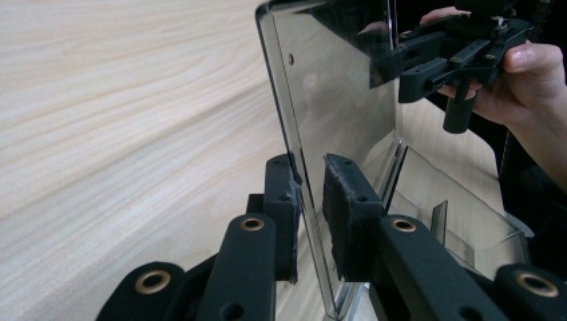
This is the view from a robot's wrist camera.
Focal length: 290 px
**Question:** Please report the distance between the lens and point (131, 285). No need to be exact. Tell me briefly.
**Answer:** The camera is separated from point (131, 285) by 5 centimetres.

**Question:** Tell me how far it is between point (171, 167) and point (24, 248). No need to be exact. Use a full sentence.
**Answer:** Measured point to point, point (171, 167) and point (24, 248) are 8 centimetres apart.

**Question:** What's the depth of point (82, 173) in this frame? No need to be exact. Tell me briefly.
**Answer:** Point (82, 173) lies at roughly 17 centimetres from the camera.

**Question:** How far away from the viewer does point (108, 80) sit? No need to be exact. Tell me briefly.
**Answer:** Point (108, 80) appears at a camera distance of 22 centimetres.

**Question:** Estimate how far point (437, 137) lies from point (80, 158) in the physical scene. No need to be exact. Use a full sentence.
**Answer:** Measured in 3D, the distance from point (80, 158) to point (437, 137) is 42 centimetres.

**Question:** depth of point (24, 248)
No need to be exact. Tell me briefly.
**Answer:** The scene depth at point (24, 248) is 13 centimetres.

